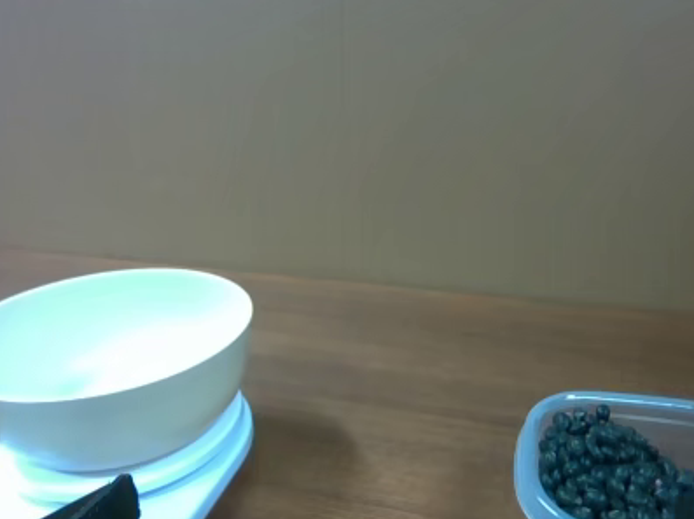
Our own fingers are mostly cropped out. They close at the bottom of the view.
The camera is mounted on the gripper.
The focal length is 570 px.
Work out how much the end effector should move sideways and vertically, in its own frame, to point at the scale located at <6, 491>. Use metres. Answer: Move the gripper 0.23 m left and 0.16 m down.
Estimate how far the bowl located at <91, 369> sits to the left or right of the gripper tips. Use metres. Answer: From here, 0.22 m left.
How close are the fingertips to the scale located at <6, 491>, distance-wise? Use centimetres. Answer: I'd put it at 33 cm.
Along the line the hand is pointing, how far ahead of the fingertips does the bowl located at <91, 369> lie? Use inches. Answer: About 10 in, forward only.
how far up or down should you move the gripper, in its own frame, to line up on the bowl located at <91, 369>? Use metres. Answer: The up/down offset of the bowl located at <91, 369> from the tool axis, in the gripper's frame, is 0.13 m down.
